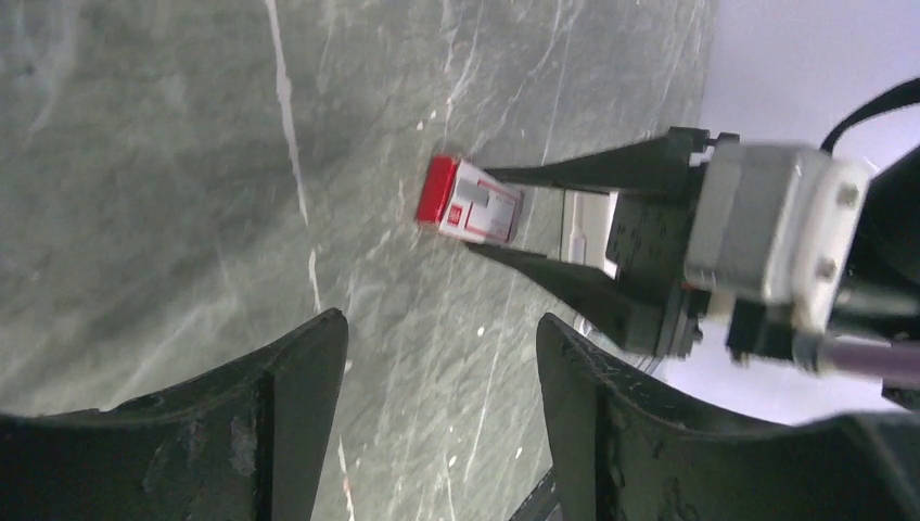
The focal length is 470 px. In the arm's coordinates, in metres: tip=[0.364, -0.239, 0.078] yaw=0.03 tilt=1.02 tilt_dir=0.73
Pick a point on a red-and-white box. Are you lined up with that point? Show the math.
Red-and-white box: pixel (471, 206)
Going straight down, the gripper lands at: (304, 269)
Error right in the image ≈ 0.092 m
Error up in the image ≈ 0.014 m
Image right, in the arm's axes = (cos(yaw), sin(yaw)) = (cos(0.03), sin(0.03)) = (1.000, 0.030)
Image up, in the arm's axes = (-sin(yaw), cos(yaw)) = (-0.030, 1.000)
Move = error right × image right + error up × image up = 0.092 × (1.000, 0.030) + 0.014 × (-0.030, 1.000) = (0.092, 0.017) m
Goal = tip + move = (0.364, -0.239) + (0.092, 0.017) = (0.456, -0.222) m
Distance to move = √(0.092² + 0.017²) = 0.094 m
Lined up (within 0.02 m)? 0.094 ≥ 0.02, so no
